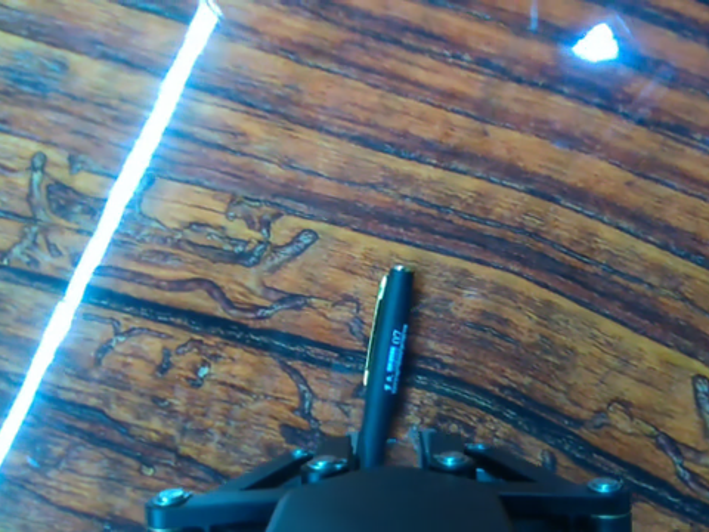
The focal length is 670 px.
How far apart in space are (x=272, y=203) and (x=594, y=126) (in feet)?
0.473

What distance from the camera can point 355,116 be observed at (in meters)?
0.295

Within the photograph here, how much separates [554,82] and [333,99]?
0.097m

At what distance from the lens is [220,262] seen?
0.995 feet

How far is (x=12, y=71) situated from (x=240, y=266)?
138 mm

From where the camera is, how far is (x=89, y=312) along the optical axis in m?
0.312

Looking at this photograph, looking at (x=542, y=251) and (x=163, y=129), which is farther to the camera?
(x=163, y=129)

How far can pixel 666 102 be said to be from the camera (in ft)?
0.903

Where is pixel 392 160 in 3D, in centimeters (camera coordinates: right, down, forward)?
(1.7, -4.6, 29.2)

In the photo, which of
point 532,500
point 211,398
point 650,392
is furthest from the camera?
point 211,398

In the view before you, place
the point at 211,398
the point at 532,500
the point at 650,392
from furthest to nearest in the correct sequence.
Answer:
the point at 211,398 > the point at 650,392 > the point at 532,500

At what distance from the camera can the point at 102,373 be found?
31.1 cm

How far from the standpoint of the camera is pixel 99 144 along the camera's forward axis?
311 millimetres

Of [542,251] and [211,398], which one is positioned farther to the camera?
[211,398]

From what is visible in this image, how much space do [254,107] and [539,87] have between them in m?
0.126

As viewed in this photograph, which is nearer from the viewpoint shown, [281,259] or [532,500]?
[532,500]

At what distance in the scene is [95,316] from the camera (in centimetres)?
31.2

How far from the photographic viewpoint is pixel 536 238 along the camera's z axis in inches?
11.17

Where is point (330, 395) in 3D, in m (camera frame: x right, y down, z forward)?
(-0.011, 0.057, 0.297)

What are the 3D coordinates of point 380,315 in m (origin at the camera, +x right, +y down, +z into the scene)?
(0.011, 0.021, 0.286)

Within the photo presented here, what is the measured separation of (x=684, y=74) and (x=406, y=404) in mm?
184

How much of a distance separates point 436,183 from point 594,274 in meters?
0.078

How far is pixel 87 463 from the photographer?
0.313m
